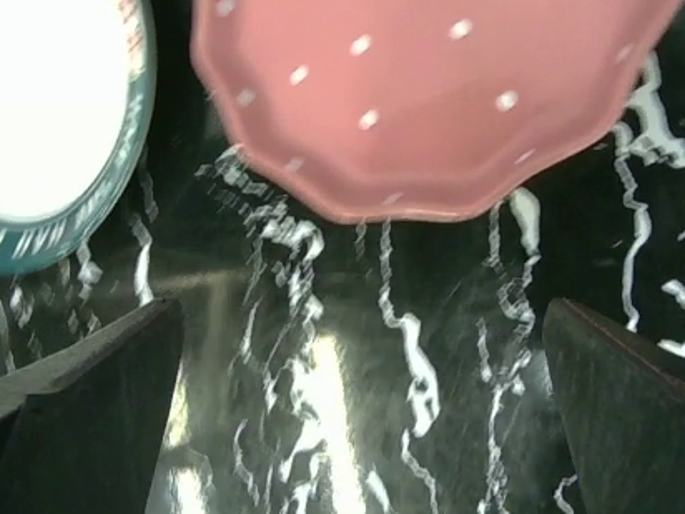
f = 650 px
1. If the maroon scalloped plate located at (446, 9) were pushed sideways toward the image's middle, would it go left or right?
Left
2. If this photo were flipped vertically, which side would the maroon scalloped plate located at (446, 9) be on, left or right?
Right
